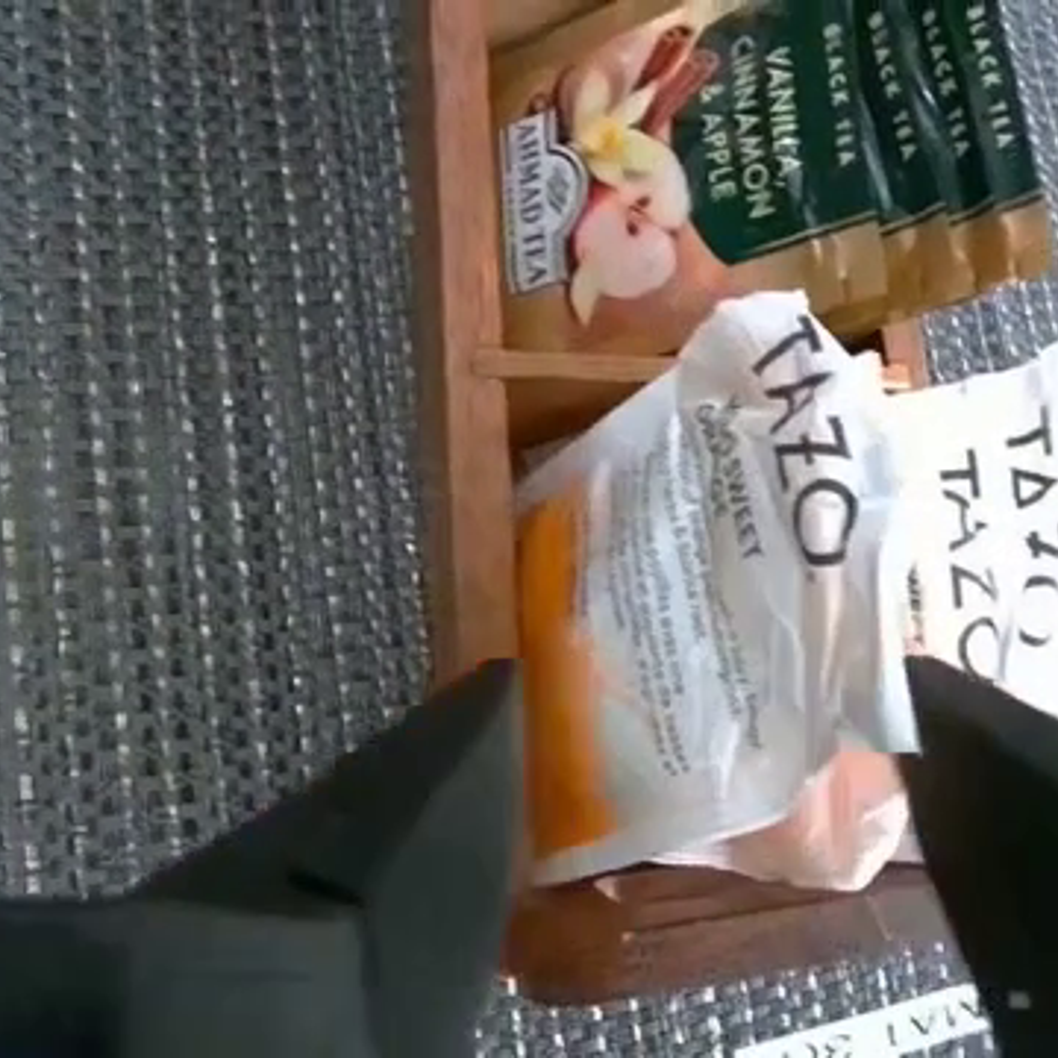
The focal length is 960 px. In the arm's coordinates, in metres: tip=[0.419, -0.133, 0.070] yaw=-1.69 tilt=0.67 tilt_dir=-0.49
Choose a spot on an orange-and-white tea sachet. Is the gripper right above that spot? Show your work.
Orange-and-white tea sachet: pixel (689, 636)
Spot straight below the gripper: (707, 695)
Gap right in the picture ~ -0.001 m
Gap up in the picture ~ 0.007 m
Picture right, in the arm's axes = (cos(yaw), sin(yaw)) = (cos(-1.69), sin(-1.69)) = (-0.119, -0.993)
Picture up, in the arm's axes = (-sin(yaw), cos(yaw)) = (0.993, -0.119)
Move = gap right * picture right + gap up * picture up = -0.001 * (-0.119, -0.993) + 0.007 * (0.993, -0.119) = (0.007, 0.000) m
Target = tip + move = (0.419, -0.133) + (0.007, 0.000) = (0.426, -0.133) m
Distance to move = sqrt(0.007**2 + 0.000**2) = 0.007 m
Lined up (within 0.02 m)? 0.007 < 0.02, so yes
